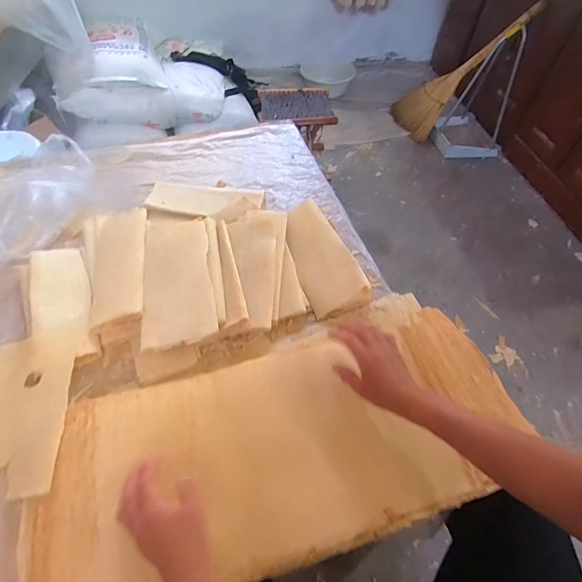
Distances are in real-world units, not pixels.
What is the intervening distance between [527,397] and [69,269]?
1330 mm

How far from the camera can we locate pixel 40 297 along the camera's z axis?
707mm

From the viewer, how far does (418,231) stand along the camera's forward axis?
1606mm

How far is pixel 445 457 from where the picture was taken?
1.753ft

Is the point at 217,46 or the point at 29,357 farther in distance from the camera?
the point at 217,46

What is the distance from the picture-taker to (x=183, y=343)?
25.64 inches

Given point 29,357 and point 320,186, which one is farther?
point 320,186

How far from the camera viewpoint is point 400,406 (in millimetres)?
492

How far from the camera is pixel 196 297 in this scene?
26.95 inches

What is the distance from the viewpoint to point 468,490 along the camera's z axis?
0.517m

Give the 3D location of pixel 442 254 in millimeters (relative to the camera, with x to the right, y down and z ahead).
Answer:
(616, -147, 1505)

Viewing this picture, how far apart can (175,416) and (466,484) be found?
17.01 inches

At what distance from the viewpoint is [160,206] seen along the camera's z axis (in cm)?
88.7

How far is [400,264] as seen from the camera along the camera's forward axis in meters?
1.444

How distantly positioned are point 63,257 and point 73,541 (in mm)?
536

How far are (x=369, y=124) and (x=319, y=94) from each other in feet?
1.717

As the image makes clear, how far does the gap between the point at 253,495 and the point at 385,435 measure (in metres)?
0.209

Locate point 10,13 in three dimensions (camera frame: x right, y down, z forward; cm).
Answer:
(-103.7, -102.6, 136.7)

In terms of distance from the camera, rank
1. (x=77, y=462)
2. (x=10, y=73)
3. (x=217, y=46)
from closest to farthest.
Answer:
(x=77, y=462), (x=10, y=73), (x=217, y=46)

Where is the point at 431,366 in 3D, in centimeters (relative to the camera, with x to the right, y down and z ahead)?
(23.5, 12.7, 61.8)

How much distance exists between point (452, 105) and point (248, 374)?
2129 mm

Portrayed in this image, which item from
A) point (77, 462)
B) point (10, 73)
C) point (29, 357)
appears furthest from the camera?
point (10, 73)

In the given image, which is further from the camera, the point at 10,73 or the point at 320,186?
the point at 10,73
